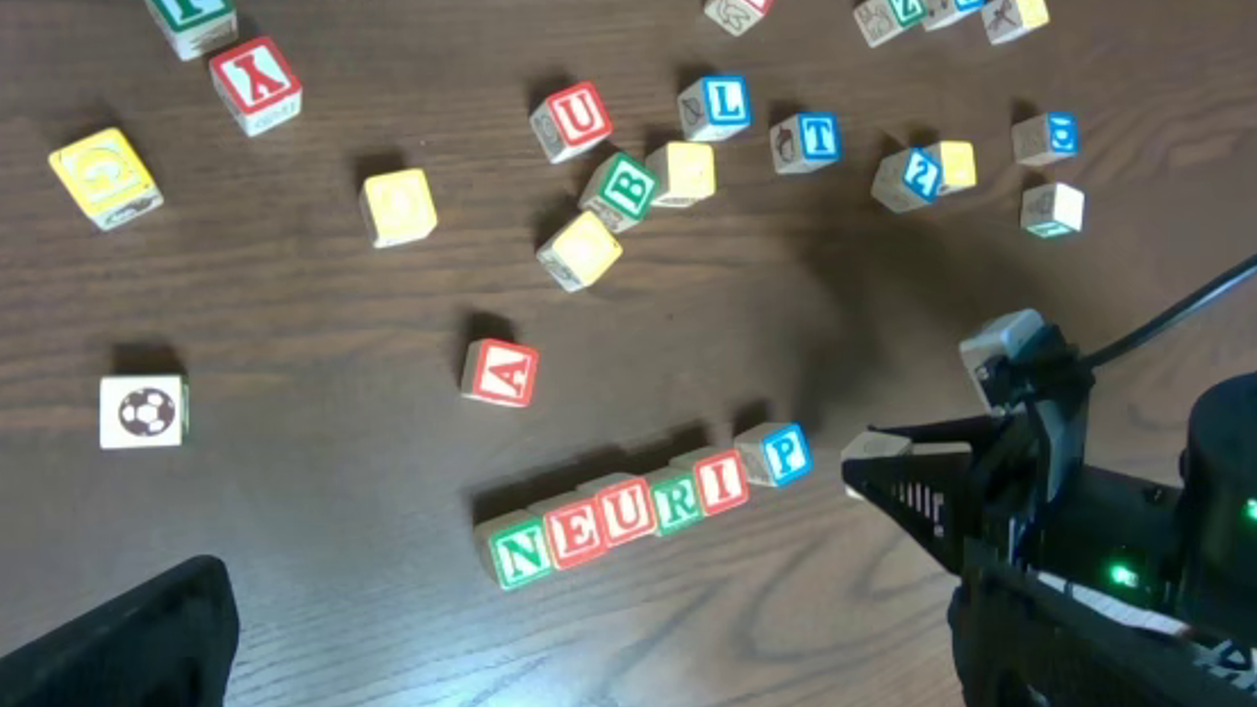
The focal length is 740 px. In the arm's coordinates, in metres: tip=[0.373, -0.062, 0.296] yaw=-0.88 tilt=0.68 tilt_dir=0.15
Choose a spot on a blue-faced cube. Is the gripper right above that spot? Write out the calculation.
Blue-faced cube: pixel (714, 110)
Where the gripper would land: (353, 469)
Offset right in the picture ≈ 0.192 m
Offset up in the picture ≈ 0.209 m
Picture right, in the arm's axes = (cos(yaw), sin(yaw)) = (cos(-0.88), sin(-0.88)) = (0.637, -0.771)
Picture up, in the arm's axes = (-sin(yaw), cos(yaw)) = (0.771, 0.637)
Move = offset right * picture right + offset up * picture up = 0.192 * (0.637, -0.771) + 0.209 * (0.771, 0.637) = (0.283, -0.015) m
New position = tip + move = (0.373, -0.062) + (0.283, -0.015) = (0.656, -0.077) m
Length of the move = sqrt(0.283^2 + (-0.015)^2) = 0.283 m
Lined up (within 0.02 m)? 0.283 >= 0.02, so no
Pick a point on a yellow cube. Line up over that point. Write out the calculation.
Yellow cube: pixel (396, 205)
Where the gripper would land: (353, 469)
Offset right in the picture ≈ 0.012 m
Offset up in the picture ≈ 0.130 m
Picture right, in the arm's axes = (cos(yaw), sin(yaw)) = (cos(-0.88), sin(-0.88)) = (0.637, -0.771)
Picture up, in the arm's axes = (-sin(yaw), cos(yaw)) = (0.771, 0.637)
Move = offset right * picture right + offset up * picture up = 0.012 * (0.637, -0.771) + 0.130 * (0.771, 0.637) = (0.108, 0.074) m
New position = tip + move = (0.373, -0.062) + (0.108, 0.074) = (0.481, 0.012) m
Length of the move = sqrt(0.108^2 + 0.074^2) = 0.131 m
Lined up before the move (within 0.02 m)? 0.131 >= 0.02, so no
